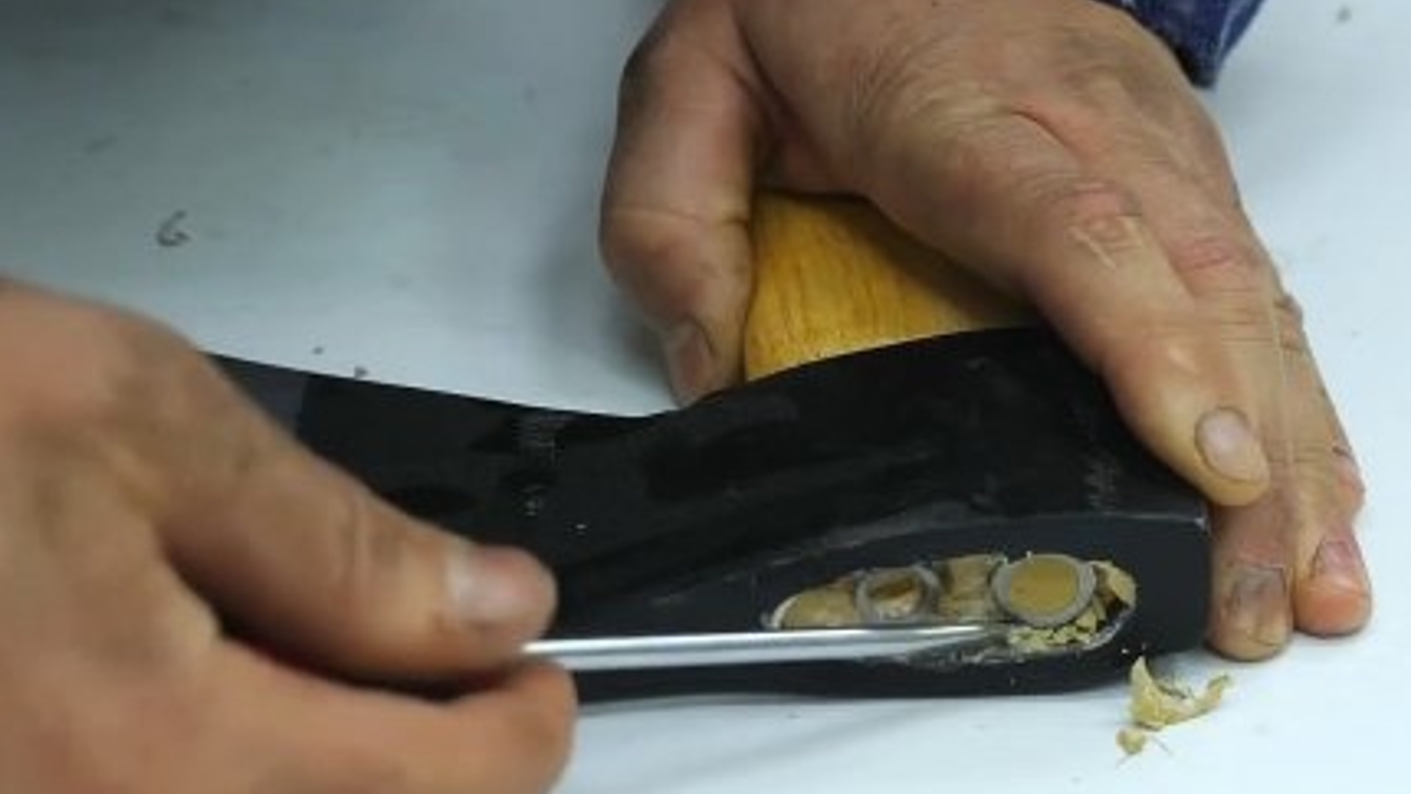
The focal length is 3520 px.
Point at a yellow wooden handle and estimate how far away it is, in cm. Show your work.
Position in the image: (851, 287)
Edge pixels: (756, 277), (1025, 310)
Apparent size = √((1025 − 756)² + (310 − 277)²) = 271 px
Physical size ≈ 4.9 cm
Distance from the camera = focal length × physical size / apparent size = 3520 × 4.9 / 271 = 63.6 cm
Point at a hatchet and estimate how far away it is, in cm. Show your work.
Position in the image: (812, 490)
Edge pixels: (221, 362), (1205, 520)
Apparent size = √((1205 − 221)² + (520 − 362)²) = 997 px
Physical size ≈ 16.2 cm
Distance from the camera = focal length × physical size / apparent size = 3520 × 16.2 / 997 = 57.2 cm
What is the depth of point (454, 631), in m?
0.48
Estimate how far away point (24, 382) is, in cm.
44.7
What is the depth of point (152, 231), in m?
0.70
